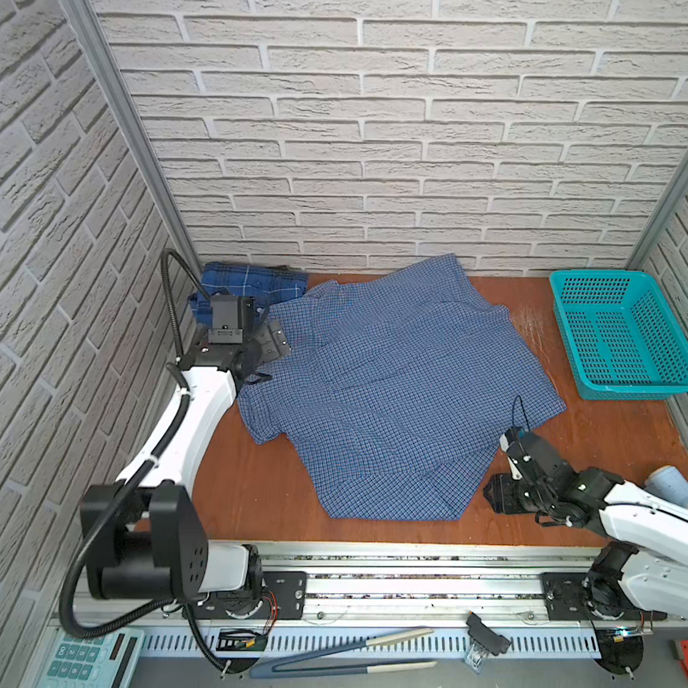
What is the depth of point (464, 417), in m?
0.96
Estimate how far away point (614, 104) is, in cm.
91.9
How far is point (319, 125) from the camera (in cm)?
94.3
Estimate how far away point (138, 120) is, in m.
0.92
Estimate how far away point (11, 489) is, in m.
0.65
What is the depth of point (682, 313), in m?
1.04
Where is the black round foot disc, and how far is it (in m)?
(620, 655), 0.717 m
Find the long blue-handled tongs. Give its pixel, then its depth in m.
(269, 671), 0.677 m
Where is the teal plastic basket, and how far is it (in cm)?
(621, 340), 112.7 cm
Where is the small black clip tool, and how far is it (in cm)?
(497, 644), 70.5 cm
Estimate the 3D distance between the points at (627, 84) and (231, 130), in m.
0.82
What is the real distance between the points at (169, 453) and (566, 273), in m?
1.00
